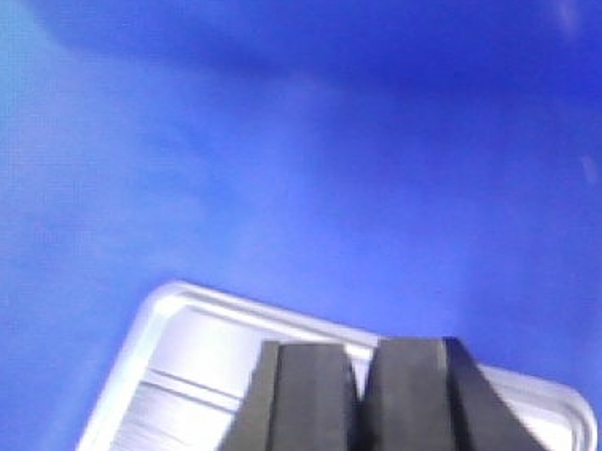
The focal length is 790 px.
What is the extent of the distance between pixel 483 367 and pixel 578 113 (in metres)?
0.14

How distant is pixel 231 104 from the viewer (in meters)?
0.49

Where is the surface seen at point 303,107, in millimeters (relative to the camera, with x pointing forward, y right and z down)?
(469, 1, -71)

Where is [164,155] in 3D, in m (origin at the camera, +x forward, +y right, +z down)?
(0.487, -0.083, -0.043)

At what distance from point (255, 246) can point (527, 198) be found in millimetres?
150

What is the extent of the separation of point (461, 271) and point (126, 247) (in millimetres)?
196

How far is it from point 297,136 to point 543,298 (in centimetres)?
17.0

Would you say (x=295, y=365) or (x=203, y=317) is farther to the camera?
(x=203, y=317)

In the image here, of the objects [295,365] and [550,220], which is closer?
[295,365]

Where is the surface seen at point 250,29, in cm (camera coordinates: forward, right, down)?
(45.5, -2.9, -11.4)

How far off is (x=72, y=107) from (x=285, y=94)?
0.15 m

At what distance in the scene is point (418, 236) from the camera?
0.42m

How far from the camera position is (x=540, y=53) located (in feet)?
1.28

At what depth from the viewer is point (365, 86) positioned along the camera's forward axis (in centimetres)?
45.0

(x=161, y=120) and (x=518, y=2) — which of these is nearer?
(x=518, y=2)

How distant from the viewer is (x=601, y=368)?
0.36 meters

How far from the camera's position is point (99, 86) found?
1.744 ft

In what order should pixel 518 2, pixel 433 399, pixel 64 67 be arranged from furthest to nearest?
pixel 64 67
pixel 518 2
pixel 433 399

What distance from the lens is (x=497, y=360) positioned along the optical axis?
36.6cm

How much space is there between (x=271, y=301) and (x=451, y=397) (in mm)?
327

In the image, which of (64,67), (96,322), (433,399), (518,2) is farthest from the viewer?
(64,67)

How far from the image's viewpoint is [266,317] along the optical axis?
1.360 feet

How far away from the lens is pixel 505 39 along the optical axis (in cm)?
39.5
